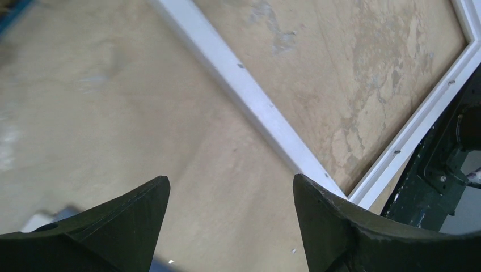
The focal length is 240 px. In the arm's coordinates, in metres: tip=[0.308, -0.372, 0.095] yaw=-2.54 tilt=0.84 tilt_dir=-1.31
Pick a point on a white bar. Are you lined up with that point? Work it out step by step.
White bar: pixel (186, 25)
Where the gripper would land, going straight down: (203, 160)
Offset right in the image ≈ -0.018 m
Offset up in the image ≈ 0.110 m
Image right, in the arm's axes = (cos(yaw), sin(yaw)) = (cos(-2.54), sin(-2.54)) = (-0.824, -0.566)
Image up, in the arm's axes = (-sin(yaw), cos(yaw)) = (0.566, -0.824)
Move = offset right × image right + offset up × image up = -0.018 × (-0.824, -0.566) + 0.110 × (0.566, -0.824) = (0.077, -0.080) m
Target = tip + move = (0.308, -0.372) + (0.077, -0.080) = (0.385, -0.452) m
Distance to move = √(0.077² + (-0.080)²) = 0.111 m
Lined up (within 0.02 m)? 0.111 ≥ 0.02, so no
